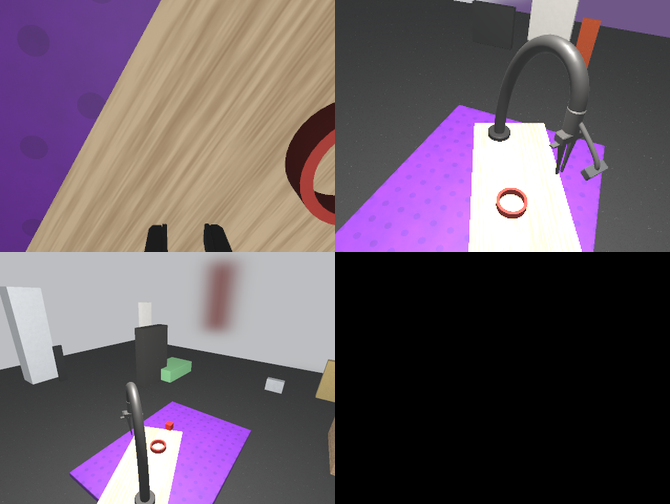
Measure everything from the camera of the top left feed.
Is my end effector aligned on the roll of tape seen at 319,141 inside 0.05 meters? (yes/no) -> no
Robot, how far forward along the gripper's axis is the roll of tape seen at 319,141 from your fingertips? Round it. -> I'd say 8 centimeters.
